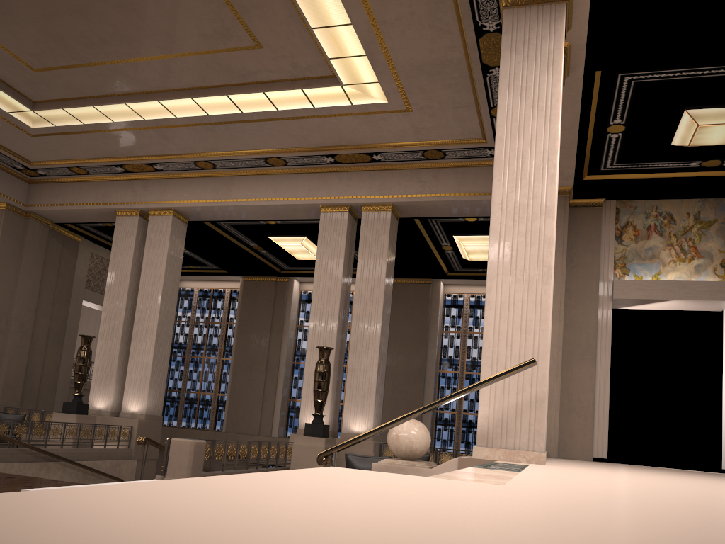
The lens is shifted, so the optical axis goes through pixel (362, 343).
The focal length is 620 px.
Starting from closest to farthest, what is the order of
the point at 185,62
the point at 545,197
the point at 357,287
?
the point at 545,197
the point at 185,62
the point at 357,287

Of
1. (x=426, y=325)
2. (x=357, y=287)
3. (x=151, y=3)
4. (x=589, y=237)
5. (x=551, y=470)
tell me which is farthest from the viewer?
(x=426, y=325)

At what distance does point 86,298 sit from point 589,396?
50.6ft

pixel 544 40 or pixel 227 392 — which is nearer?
pixel 544 40

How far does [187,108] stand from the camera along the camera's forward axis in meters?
12.7

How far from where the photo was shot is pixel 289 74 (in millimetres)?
11345

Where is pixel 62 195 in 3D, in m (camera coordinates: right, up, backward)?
(-8.14, 4.01, -16.93)

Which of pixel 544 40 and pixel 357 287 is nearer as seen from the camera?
pixel 544 40

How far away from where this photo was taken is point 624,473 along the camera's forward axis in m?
5.99

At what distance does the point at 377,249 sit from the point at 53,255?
1030 cm

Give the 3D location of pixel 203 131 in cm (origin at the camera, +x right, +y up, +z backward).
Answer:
(-348, 464, -1364)

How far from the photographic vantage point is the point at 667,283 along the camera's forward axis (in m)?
12.3

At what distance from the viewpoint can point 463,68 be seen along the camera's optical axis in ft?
34.4

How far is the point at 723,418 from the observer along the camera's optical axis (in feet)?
40.3

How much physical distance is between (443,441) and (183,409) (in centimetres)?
985

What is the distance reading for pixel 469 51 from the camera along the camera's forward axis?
987cm

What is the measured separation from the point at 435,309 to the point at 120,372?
9.97 m

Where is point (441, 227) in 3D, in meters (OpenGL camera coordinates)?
(2.03, 2.98, -16.05)

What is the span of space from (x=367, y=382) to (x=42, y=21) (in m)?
8.96

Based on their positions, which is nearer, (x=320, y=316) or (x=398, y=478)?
(x=398, y=478)

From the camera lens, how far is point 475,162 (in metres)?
13.7

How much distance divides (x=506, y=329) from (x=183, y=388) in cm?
1878

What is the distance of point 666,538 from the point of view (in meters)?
1.33
